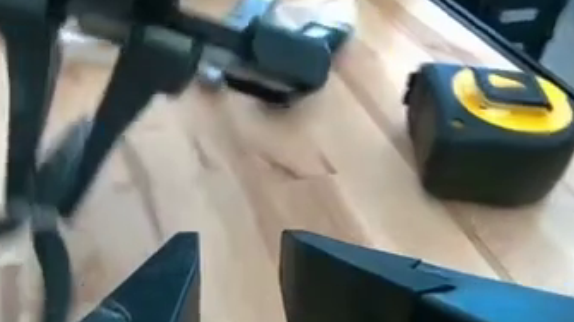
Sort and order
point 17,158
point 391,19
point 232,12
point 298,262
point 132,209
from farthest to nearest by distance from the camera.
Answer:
point 391,19 > point 232,12 > point 132,209 > point 17,158 > point 298,262

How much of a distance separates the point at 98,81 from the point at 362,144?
182 mm

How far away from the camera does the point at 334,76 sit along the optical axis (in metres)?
0.406

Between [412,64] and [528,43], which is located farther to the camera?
[528,43]

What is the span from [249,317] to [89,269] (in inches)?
3.05

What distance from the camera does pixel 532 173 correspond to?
29.7cm

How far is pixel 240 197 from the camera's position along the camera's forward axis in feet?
0.979

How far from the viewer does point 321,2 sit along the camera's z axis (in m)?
0.500

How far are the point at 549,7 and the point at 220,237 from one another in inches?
21.41

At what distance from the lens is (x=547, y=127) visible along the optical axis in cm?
29.0

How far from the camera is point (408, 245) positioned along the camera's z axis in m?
0.286

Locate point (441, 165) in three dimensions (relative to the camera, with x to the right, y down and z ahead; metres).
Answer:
(0.077, 0.002, 0.300)

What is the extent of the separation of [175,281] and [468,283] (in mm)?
38

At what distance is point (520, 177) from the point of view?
0.976 ft

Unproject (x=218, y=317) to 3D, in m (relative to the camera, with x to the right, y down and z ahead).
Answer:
(-0.030, 0.068, 0.239)

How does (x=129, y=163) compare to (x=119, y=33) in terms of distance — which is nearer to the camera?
(x=119, y=33)

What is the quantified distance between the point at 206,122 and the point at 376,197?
0.373 ft

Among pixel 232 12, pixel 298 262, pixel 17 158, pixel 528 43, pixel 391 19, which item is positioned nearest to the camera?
pixel 298 262

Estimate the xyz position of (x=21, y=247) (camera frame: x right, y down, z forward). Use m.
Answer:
(-0.129, 0.042, 0.253)

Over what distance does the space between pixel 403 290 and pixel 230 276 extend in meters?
0.197

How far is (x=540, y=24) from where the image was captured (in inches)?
26.53

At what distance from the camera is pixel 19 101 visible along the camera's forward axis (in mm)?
198

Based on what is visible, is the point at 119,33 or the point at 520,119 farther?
the point at 520,119
